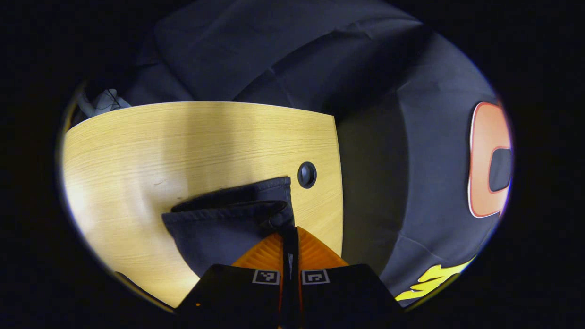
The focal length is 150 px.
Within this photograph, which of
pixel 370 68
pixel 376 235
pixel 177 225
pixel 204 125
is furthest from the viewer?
pixel 376 235

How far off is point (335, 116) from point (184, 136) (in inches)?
12.80

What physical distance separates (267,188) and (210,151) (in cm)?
10.1

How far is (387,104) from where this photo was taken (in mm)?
214

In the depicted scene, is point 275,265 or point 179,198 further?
point 179,198

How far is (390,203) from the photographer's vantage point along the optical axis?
0.833 ft

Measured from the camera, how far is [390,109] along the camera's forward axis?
0.699 feet

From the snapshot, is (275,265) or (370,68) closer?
(275,265)

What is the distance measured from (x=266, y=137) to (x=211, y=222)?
0.16 m

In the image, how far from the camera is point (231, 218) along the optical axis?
0.15m

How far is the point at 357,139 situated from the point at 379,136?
0.06 metres

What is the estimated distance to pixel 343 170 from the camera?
35.8cm

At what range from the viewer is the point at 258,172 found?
8.55 inches

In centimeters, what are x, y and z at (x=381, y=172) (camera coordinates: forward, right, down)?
(26.4, 17.7, 1.8)

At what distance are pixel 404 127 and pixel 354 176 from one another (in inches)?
6.87

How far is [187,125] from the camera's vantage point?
14.7 centimetres

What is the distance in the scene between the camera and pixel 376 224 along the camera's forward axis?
0.29m

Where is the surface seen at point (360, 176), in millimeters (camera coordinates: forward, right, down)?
(316, 152, 29)

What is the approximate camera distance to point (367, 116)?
26.2 centimetres

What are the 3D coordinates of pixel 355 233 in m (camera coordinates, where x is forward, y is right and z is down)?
(0.350, 0.175, 0.214)

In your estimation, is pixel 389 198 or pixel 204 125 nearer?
pixel 204 125

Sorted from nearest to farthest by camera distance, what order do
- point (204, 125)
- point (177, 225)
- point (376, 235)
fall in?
1. point (177, 225)
2. point (204, 125)
3. point (376, 235)

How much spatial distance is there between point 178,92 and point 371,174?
79.9 cm
